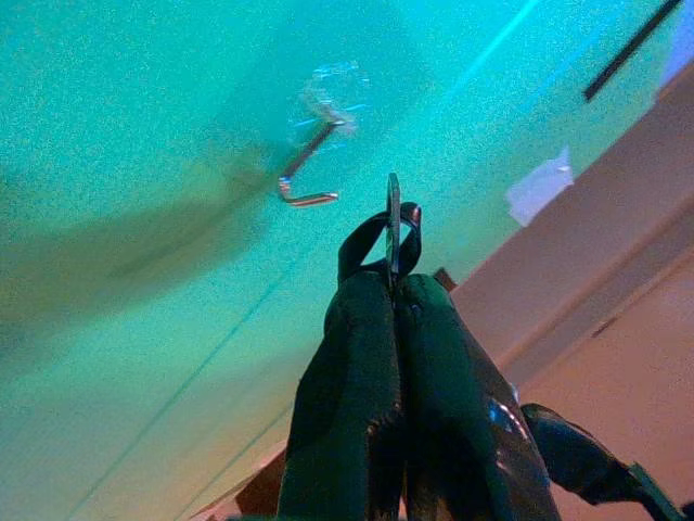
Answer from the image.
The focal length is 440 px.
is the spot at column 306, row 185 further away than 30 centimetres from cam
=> no
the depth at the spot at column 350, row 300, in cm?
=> Around 8.1 centimetres.
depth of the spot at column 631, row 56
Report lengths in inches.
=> 8.9 inches or so.
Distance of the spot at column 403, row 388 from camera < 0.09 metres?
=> yes
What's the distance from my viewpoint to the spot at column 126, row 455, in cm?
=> 19.1 centimetres or so.
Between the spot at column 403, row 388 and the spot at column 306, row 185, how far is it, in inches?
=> Close to 2.9 inches.
